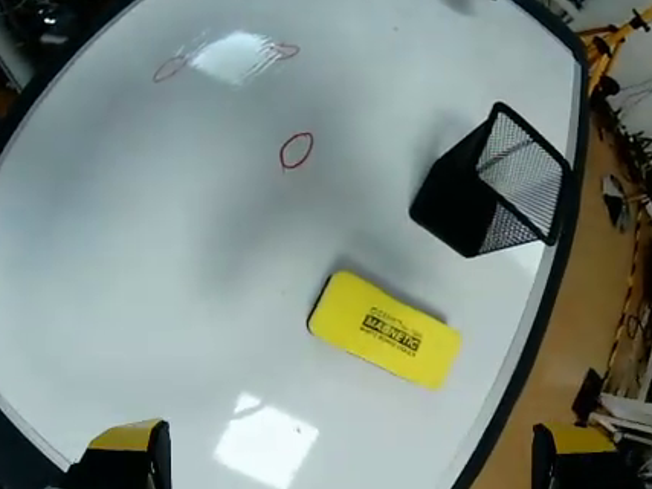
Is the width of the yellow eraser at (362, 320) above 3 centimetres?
yes
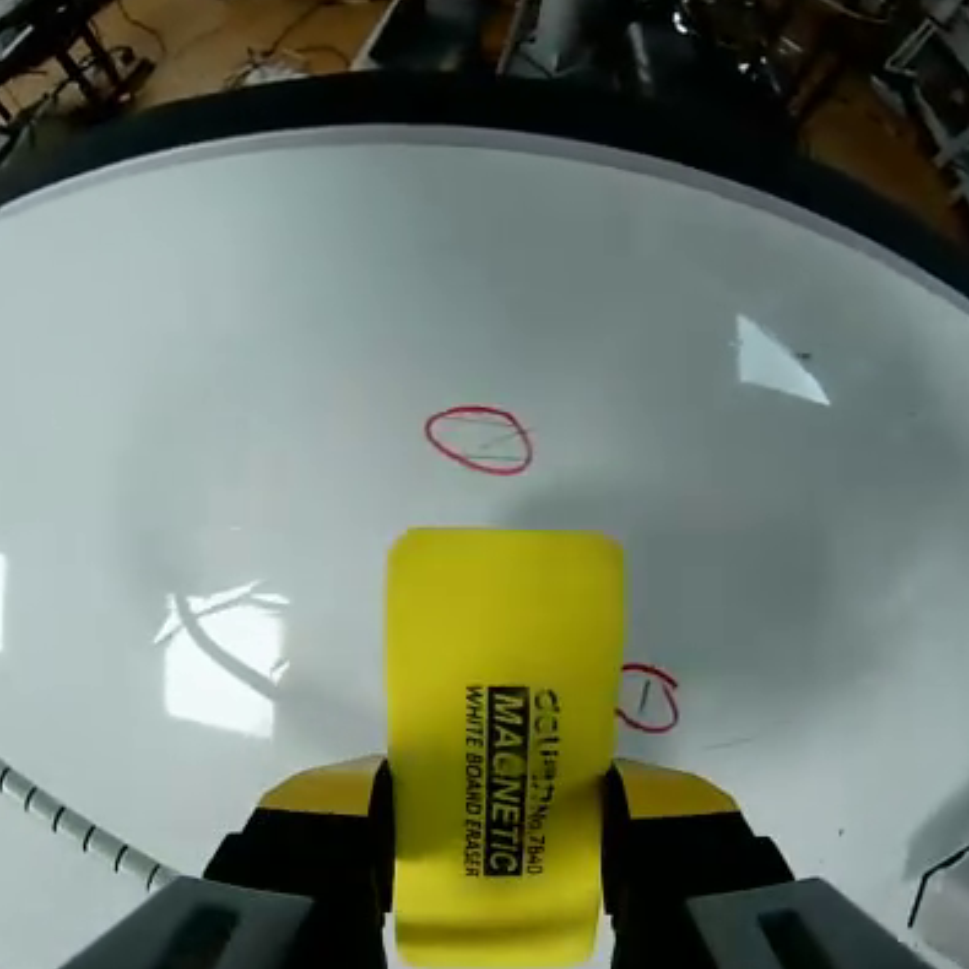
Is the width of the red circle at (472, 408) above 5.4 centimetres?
no
